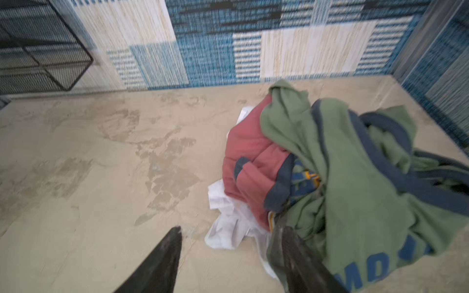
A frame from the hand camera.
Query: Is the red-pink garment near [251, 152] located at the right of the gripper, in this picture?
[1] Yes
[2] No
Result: 1
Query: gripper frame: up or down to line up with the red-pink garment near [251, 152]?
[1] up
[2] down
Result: 2
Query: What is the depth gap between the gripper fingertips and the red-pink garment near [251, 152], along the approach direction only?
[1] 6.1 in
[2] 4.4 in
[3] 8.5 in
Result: 1
